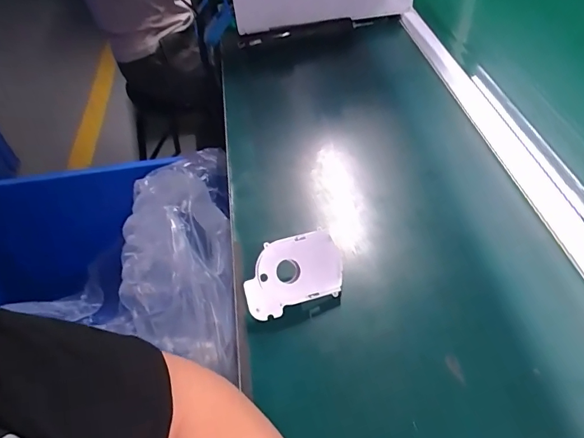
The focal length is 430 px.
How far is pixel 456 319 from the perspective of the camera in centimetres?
41.6

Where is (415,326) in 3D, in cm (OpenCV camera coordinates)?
(11.8, 10.3, 40.8)

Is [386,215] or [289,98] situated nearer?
[386,215]

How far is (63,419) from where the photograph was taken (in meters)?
0.225

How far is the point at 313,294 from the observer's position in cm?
42.7

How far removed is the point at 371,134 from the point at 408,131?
0.090 m

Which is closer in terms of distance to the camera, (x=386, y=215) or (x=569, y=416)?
(x=569, y=416)

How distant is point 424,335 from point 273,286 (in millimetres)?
152

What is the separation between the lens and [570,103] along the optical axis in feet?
3.041

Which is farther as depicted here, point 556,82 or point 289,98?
point 556,82

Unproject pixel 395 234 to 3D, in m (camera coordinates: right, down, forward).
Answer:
(0.119, 0.018, 0.489)

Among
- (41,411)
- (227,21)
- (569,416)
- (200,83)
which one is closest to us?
(41,411)

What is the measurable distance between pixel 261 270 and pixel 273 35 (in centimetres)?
49.3

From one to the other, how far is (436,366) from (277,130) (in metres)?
0.584

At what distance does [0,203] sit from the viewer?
813 millimetres

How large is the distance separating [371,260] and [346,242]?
3.7 centimetres

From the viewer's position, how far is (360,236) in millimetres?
482

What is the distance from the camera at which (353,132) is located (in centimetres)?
83.3

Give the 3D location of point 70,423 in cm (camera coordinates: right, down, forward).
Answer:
(-11.5, 10.7, 22.9)

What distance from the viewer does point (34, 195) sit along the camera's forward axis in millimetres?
818

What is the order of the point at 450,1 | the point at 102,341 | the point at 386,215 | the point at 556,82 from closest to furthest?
the point at 102,341
the point at 386,215
the point at 556,82
the point at 450,1

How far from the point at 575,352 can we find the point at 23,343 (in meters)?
0.437

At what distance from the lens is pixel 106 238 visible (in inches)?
35.42
